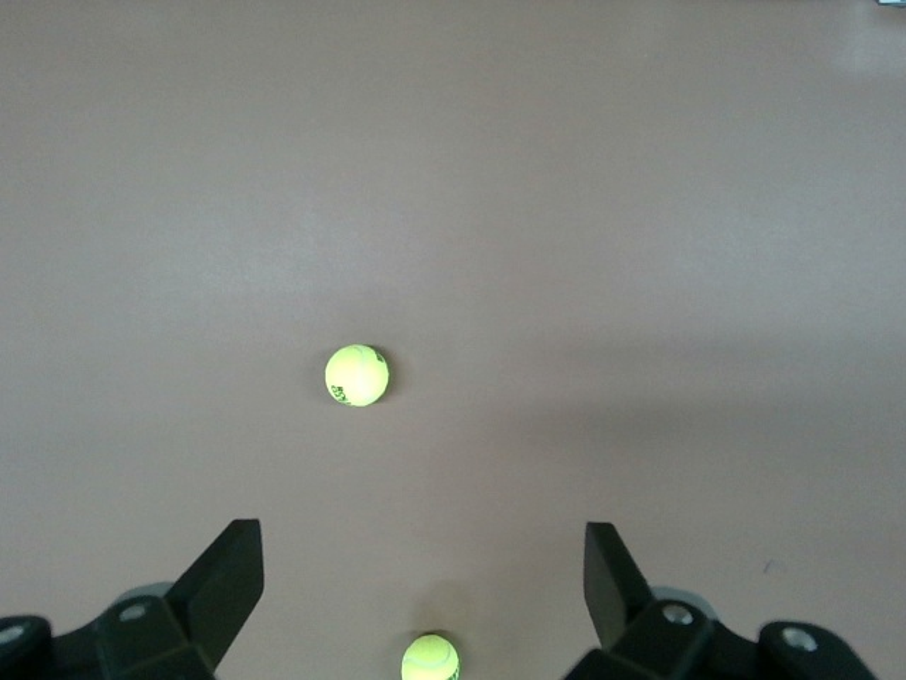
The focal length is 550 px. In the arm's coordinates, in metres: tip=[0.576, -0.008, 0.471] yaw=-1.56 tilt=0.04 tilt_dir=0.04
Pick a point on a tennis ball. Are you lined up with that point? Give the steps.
Tennis ball: at (357, 374)
Spot straight below the gripper: (449, 378)
Error right in the image ~ -0.097 m
Error up in the image ~ 0.012 m
Image right, in the arm's axes = (cos(yaw), sin(yaw)) = (cos(-1.56), sin(-1.56)) = (0.011, -1.000)
Image up, in the arm's axes = (-sin(yaw), cos(yaw)) = (1.000, 0.011)
Move = error right * image right + error up * image up = -0.097 * (0.011, -1.000) + 0.012 * (1.000, 0.011) = (0.011, 0.097) m
Target = tip + move = (0.576, -0.008) + (0.011, 0.097) = (0.587, 0.089) m
Distance to move = sqrt(0.011**2 + 0.097**2) = 0.098 m
Lined up (within 0.02 m)? 0.098 >= 0.02, so no
